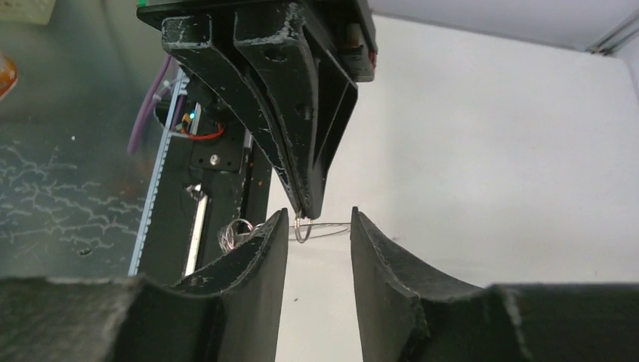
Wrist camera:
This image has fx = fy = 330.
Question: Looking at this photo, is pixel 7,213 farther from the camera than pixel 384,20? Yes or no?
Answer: no

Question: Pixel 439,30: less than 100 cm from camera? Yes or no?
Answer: yes

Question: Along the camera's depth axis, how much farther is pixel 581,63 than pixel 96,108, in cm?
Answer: roughly 17.4 cm

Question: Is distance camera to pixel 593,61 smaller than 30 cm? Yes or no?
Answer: no

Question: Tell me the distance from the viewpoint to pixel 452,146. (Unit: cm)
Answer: roughly 54.6 cm

